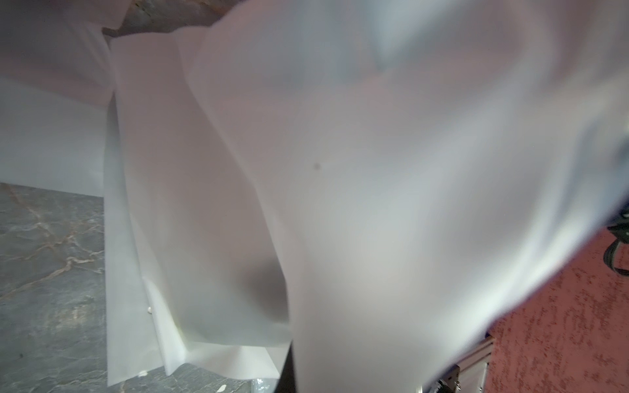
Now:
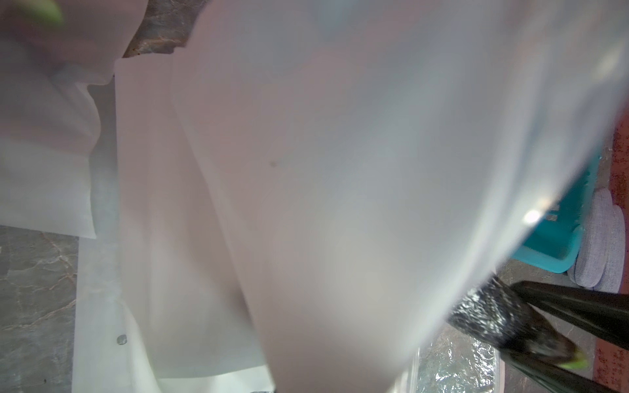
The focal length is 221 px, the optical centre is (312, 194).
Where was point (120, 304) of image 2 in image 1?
[109, 275]
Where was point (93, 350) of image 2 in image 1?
[78, 323]
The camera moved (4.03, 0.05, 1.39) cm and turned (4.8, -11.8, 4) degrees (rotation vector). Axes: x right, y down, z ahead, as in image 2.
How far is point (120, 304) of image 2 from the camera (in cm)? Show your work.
In image 1: (109, 275)
Lens distortion: small, but non-square pixels can throw off triangulation
Depth by eye ≈ 17.6 cm
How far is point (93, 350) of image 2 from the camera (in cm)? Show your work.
In image 1: (78, 323)
Lens distortion: small, but non-square pixels can throw off triangulation
Depth by eye ≈ 17.1 cm
